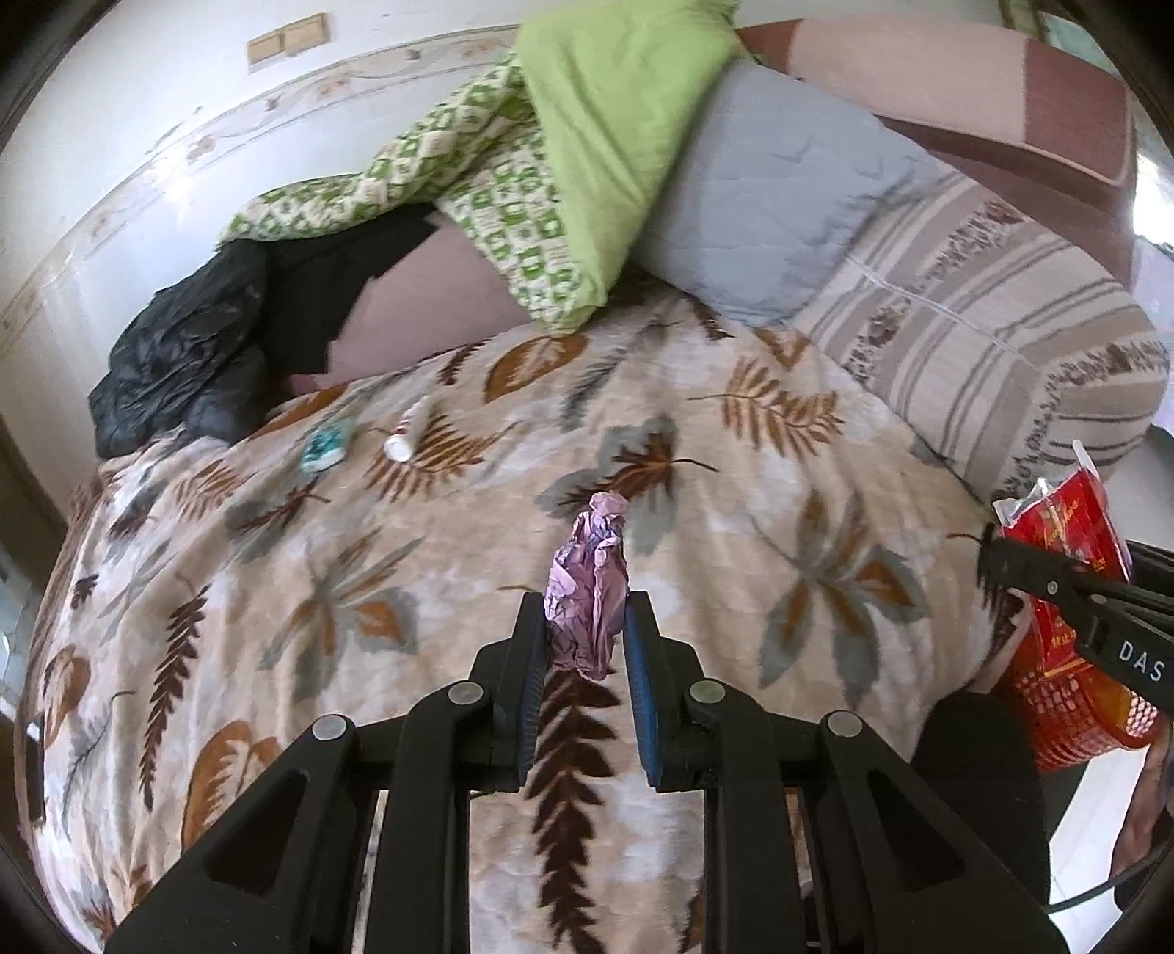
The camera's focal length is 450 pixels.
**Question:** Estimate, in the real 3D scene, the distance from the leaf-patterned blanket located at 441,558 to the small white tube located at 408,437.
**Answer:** Best guess: 15.1 centimeters.

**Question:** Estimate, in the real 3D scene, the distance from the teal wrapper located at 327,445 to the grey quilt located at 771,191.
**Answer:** Best guess: 60.4 centimeters.

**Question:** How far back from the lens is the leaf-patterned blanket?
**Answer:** Estimated at 33.2 centimeters.

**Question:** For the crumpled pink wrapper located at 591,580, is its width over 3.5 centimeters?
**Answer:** no

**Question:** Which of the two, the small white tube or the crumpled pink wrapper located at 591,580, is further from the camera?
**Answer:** Probably the small white tube.

